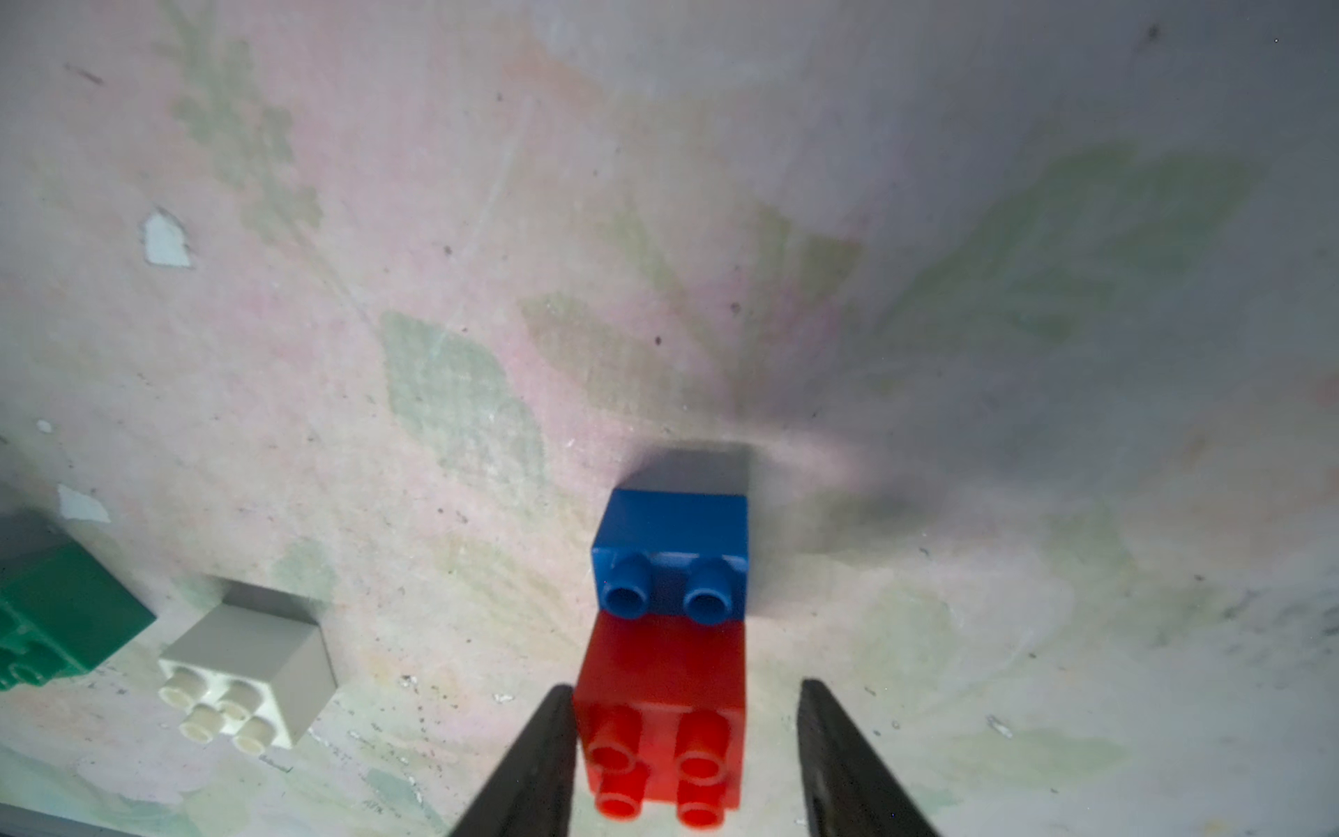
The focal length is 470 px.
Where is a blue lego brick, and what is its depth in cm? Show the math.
Pixel: (671, 542)
Endpoints: (591, 552), (748, 561)
Span in the image = √((748 − 591)² + (561 − 552)²) = 157 px
Actual span ≈ 3.1 cm
Depth = focal length × actual span / span in the image = 470 × 3.1 / 157 = 9.3 cm
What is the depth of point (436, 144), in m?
0.083
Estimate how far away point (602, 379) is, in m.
0.099
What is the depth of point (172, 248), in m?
0.097
